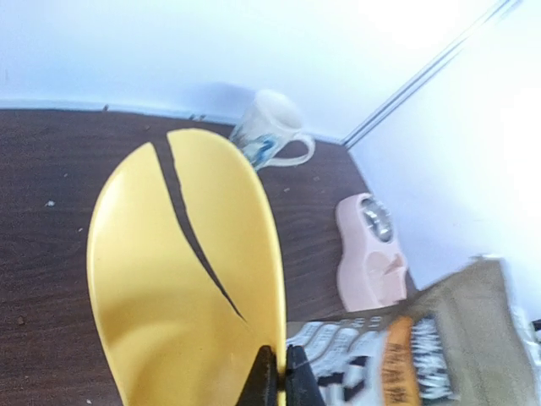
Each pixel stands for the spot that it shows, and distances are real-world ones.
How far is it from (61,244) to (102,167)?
0.431 feet

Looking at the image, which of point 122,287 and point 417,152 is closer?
point 122,287

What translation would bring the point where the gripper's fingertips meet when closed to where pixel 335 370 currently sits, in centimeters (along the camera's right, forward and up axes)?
(3.6, 6.7, -4.8)

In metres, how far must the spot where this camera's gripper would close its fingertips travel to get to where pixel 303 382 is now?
0.027

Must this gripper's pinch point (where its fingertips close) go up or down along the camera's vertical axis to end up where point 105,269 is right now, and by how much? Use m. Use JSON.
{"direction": "up", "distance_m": 0.026}

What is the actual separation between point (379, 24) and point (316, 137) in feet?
1.143

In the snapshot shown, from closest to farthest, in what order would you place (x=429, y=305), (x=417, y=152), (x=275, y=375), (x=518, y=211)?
(x=275, y=375)
(x=429, y=305)
(x=518, y=211)
(x=417, y=152)

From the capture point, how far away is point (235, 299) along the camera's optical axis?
11.5 centimetres

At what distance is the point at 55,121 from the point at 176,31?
0.233 metres

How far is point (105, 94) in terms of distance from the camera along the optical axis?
394mm

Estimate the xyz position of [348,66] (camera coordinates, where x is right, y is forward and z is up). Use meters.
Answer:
(0.159, 0.570, 0.326)

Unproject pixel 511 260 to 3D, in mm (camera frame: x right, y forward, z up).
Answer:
(578, 531, -120)

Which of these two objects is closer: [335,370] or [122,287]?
[122,287]

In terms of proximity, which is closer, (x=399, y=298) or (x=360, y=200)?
(x=399, y=298)

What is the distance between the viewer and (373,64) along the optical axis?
587 millimetres

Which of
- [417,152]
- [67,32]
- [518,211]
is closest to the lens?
[67,32]

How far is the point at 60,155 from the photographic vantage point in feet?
1.034

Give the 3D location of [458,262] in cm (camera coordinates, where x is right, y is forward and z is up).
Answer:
(47.8, 64.1, -13.5)

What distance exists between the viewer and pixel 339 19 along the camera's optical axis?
0.442 meters

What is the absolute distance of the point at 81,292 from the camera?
259mm

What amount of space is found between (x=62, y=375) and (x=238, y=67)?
1.754 ft

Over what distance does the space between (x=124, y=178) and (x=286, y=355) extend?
10.1 cm

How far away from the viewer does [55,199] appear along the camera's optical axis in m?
0.286

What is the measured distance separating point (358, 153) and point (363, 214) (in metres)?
0.300

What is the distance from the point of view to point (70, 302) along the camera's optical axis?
246mm

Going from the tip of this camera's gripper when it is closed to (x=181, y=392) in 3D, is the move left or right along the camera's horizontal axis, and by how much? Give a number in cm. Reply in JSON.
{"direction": "left", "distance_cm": 4.9}

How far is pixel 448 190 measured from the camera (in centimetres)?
65.9
